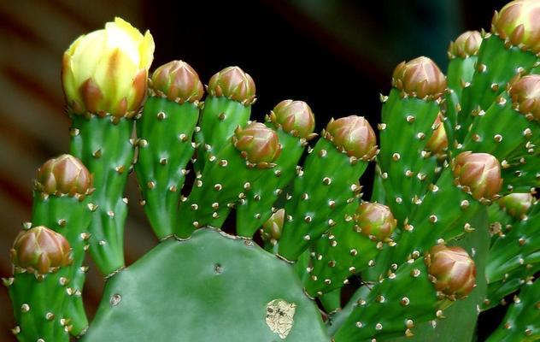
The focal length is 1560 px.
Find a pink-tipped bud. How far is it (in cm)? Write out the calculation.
Location: (40, 250)
Endpoints: (11, 249), (70, 252)
Size in the image = sqrt((70 - 11)^2 + (252 - 249)^2) = 59 px
True size ≈ 1.9 cm
Distance from the camera = focal length * true size / size in the image = 1560 * 1.9 / 59 = 50.2 cm
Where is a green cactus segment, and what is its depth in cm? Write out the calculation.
Location: (108, 182)
Endpoints: (101, 117), (111, 273)
Size in the image = sqrt((111 - 101)^2 + (273 - 117)^2) = 156 px
True size ≈ 5.4 cm
Distance from the camera = focal length * true size / size in the image = 1560 * 5.4 / 156 = 54.0 cm
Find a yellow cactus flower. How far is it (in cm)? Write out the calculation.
Location: (108, 70)
Endpoints: (74, 113), (138, 31)
Size in the image = sqrt((138 - 74)^2 + (113 - 31)^2) = 104 px
True size ≈ 3.5 cm
Distance from the camera = focal length * true size / size in the image = 1560 * 3.5 / 104 = 52.5 cm
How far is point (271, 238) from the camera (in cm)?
59.3
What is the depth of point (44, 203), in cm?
51.8
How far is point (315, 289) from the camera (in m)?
0.555
